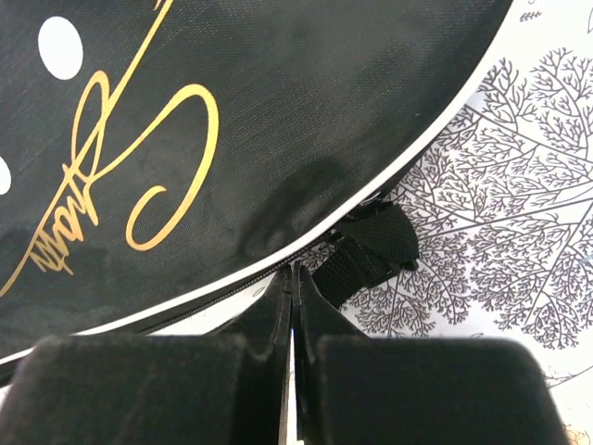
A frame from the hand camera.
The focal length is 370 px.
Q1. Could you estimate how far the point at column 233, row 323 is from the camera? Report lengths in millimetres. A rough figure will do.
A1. About 87 millimeters

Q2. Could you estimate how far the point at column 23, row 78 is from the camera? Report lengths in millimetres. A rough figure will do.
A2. About 128 millimeters

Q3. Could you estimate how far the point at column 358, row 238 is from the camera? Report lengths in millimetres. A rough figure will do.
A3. About 124 millimeters

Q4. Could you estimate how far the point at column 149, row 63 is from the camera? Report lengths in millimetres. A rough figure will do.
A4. About 109 millimeters

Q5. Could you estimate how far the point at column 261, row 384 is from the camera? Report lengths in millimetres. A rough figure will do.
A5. About 46 millimeters

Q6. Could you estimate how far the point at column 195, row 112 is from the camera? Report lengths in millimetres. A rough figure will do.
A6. About 112 millimeters

